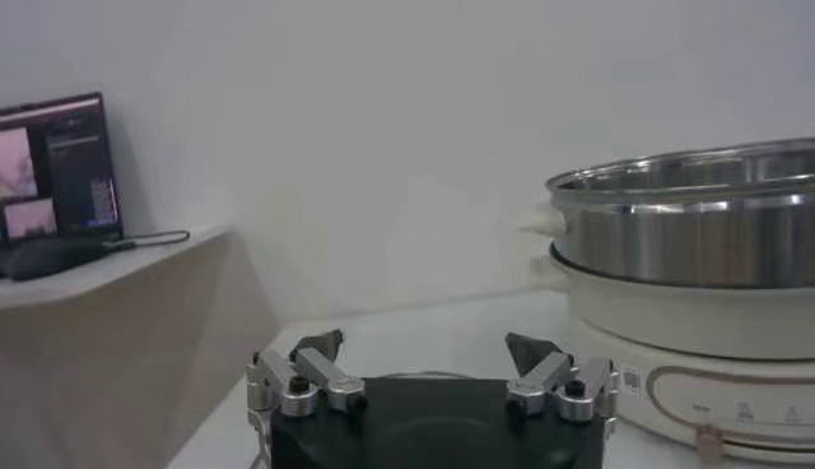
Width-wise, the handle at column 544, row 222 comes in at 0.04 m.
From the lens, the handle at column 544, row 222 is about 0.41 m away.
